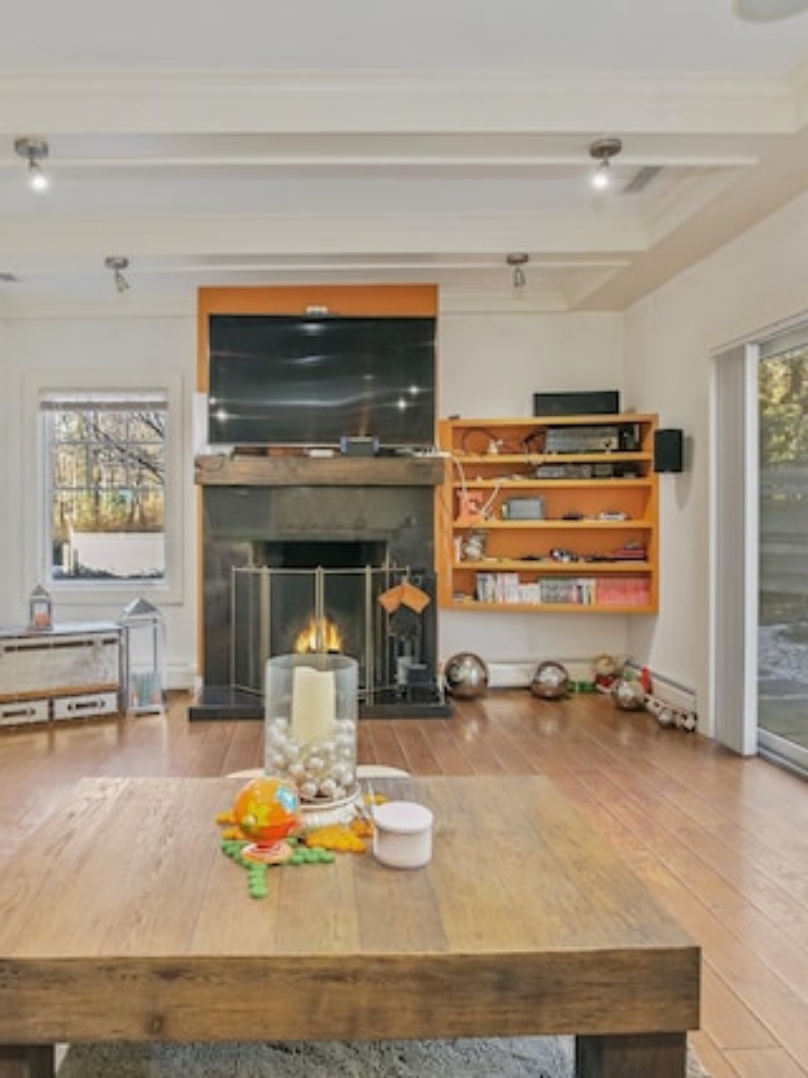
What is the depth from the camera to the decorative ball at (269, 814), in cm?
158.0
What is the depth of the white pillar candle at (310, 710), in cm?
171.9
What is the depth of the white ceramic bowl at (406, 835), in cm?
147.6
